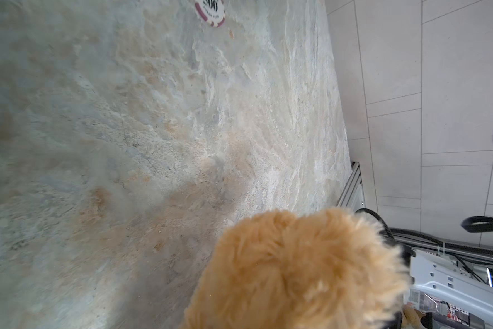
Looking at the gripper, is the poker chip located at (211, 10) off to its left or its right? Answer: Left, judging by the image.
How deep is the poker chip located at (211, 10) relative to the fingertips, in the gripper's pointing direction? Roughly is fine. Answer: Close to 8 inches.
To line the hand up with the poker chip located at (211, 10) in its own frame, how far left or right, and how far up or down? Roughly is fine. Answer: It's 2 inches left and 6 inches up in the gripper's frame.
